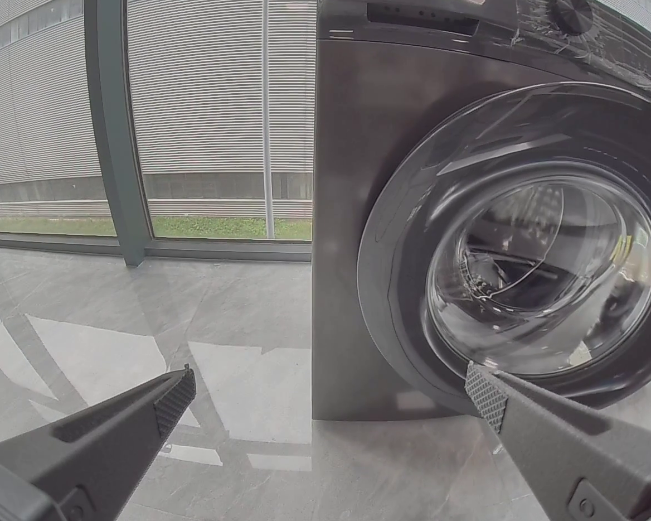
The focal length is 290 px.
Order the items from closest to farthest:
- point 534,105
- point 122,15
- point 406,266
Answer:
point 534,105 < point 406,266 < point 122,15

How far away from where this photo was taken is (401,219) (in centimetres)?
32.0

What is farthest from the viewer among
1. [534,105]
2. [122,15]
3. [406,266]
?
[122,15]

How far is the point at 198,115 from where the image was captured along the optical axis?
0.936 meters

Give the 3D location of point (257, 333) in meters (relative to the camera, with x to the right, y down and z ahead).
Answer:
(-0.203, 0.222, 0.859)

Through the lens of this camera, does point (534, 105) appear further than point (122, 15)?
No

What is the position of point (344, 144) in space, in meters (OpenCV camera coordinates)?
(0.021, -0.126, 0.302)

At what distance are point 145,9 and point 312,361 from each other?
125.5 centimetres

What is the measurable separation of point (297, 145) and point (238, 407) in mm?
859

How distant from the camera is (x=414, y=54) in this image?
0.245 m

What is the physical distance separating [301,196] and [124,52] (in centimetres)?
90.0

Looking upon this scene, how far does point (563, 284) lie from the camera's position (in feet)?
1.378

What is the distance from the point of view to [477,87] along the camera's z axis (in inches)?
10.20

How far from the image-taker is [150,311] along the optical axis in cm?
89.6

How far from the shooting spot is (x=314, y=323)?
0.450 meters

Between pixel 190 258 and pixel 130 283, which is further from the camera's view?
pixel 190 258

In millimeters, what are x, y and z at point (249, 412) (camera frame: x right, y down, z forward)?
(-175, 360, 641)

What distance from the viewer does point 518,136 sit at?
0.266 metres

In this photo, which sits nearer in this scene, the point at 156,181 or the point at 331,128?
the point at 331,128

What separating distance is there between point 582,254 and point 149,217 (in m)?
1.429

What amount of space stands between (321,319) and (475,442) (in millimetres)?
498

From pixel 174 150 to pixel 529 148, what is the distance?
1143mm

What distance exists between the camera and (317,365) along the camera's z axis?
0.503 metres
